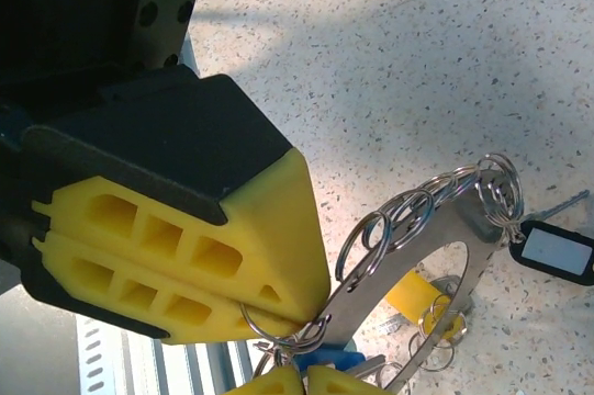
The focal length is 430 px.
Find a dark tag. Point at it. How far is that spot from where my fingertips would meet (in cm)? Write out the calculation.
Where the fingertips would meet: at (307, 388), depth ≈ 9.3 cm
Dark tag: at (561, 252), depth ≈ 19.6 cm
Ahead = object depth − fingertip depth = 19.6 − 9.3 = 10.3 cm
Right of the fingertips ≈ 11.8 cm
Down from the fingertips ≈ -2.4 cm
Distance = √(ahead² + right² + down²) = √(10.3² + 11.8² + (-2.4)²) = 15.8 cm
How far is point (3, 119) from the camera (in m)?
0.08
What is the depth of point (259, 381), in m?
0.08
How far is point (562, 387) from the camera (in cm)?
19.4
